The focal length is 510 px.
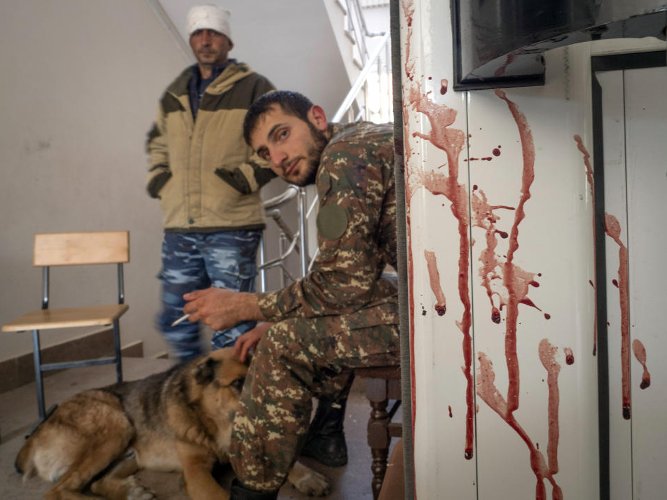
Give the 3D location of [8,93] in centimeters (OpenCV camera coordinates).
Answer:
(-161, -78, 253)

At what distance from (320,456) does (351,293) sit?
82 cm

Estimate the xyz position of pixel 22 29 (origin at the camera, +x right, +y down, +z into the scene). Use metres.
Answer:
(-1.60, -1.13, 2.61)

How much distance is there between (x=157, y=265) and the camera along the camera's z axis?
3529 mm

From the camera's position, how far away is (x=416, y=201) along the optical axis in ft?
1.77

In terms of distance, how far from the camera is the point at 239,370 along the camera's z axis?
1489 millimetres

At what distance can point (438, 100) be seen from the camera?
522mm

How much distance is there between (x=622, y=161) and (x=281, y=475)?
2.76ft

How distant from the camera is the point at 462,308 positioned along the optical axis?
1.77 ft

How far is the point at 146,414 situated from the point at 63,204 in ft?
5.55

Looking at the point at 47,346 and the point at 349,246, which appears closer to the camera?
the point at 349,246

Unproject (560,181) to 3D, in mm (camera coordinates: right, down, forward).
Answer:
(232, -71, 520)

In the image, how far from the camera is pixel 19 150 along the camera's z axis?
8.52 feet

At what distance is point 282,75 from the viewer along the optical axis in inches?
143

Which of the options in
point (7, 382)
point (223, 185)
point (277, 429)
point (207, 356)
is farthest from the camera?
point (7, 382)

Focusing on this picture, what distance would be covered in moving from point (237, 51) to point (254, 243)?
2.06 m

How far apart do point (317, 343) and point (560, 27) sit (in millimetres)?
827

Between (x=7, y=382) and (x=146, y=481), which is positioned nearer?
(x=146, y=481)

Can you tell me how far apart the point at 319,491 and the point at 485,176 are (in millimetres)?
1196

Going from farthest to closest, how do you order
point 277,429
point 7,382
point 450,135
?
point 7,382 → point 277,429 → point 450,135

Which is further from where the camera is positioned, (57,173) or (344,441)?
(57,173)

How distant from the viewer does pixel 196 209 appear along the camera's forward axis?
78.9 inches

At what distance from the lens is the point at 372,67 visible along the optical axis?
3.41 m
